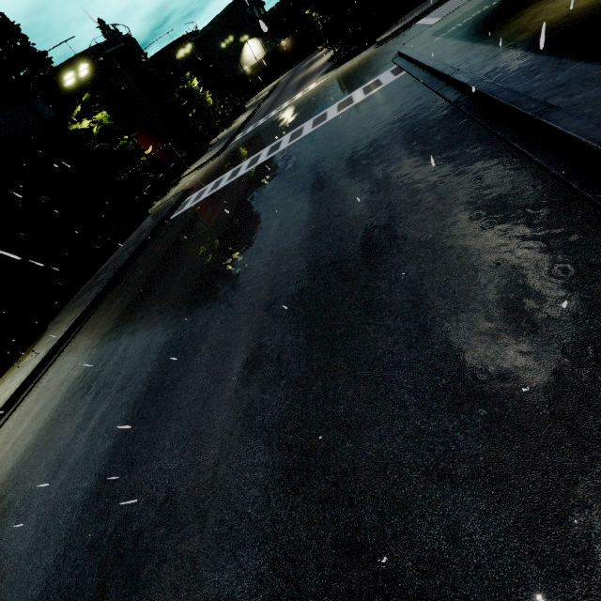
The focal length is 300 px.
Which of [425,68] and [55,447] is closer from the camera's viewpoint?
[55,447]

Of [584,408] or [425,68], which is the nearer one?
[584,408]

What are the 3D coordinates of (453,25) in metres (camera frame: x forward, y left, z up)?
(12.90, -6.55, 11.79)

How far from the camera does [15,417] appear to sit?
9008 millimetres

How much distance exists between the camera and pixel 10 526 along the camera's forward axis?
17.7 ft

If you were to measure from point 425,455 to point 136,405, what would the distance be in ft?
17.9

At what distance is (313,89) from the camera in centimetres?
2488

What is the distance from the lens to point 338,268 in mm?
5543

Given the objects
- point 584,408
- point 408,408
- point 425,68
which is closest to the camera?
point 584,408

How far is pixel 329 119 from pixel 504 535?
15865 mm

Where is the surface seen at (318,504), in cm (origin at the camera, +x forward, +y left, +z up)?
(296, -18, -202)

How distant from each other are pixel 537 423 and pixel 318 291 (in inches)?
138

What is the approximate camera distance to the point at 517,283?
347 centimetres

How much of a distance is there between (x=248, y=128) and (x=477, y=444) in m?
34.8

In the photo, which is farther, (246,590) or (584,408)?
(246,590)

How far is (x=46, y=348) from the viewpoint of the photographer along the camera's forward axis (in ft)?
37.8

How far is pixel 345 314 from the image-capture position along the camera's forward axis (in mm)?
4617

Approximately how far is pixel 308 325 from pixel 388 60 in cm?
1857

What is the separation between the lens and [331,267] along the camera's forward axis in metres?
5.68

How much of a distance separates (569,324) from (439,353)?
119cm

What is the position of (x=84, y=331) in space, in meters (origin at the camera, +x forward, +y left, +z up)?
(11.43, 8.20, -1.16)

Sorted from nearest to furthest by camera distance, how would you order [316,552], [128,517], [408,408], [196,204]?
[316,552] < [408,408] < [128,517] < [196,204]

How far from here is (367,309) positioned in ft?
14.5
